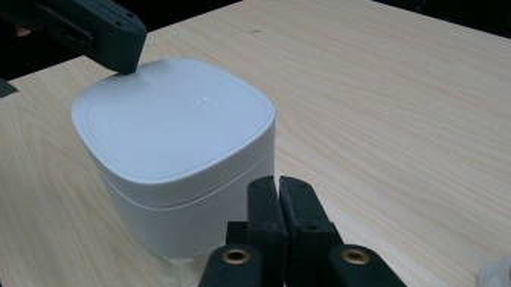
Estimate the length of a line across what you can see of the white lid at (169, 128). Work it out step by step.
True size ~ 7.2 cm
Opposite edges: (99, 164), (252, 87)
Apparent size = sqrt((252 - 99)**2 + (164 - 87)**2) = 171 px
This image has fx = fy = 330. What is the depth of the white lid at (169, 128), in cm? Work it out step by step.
Distance from the camera = focal length * true size / apparent size = 330 * 7.2 / 171 = 13.9 cm
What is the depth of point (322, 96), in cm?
34.7
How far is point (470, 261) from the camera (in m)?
0.212
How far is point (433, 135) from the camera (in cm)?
30.0
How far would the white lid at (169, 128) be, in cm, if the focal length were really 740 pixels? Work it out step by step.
Distance from the camera = focal length * true size / apparent size = 740 * 7.2 / 171 = 31.2 cm
